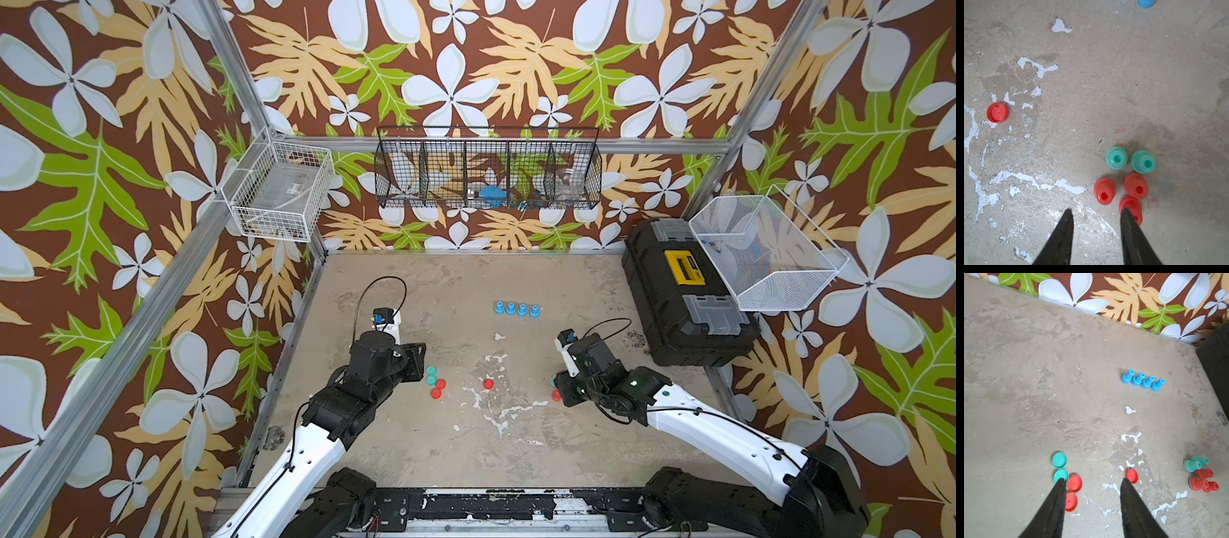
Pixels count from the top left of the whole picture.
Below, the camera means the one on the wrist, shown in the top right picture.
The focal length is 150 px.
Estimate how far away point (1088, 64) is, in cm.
21.0
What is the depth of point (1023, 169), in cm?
19.9
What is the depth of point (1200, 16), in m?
0.207
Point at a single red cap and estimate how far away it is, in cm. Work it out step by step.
Location: (997, 112)
Edge pixels: (987, 111), (1008, 114)
Span in pixels = sqrt((1008 - 987)^2 + (114 - 111)^2) = 21 px
Physical span ≈ 3.0 cm
Depth = focal length * physical span / span in pixels = 150 * 3.0 / 21 = 21.4 cm
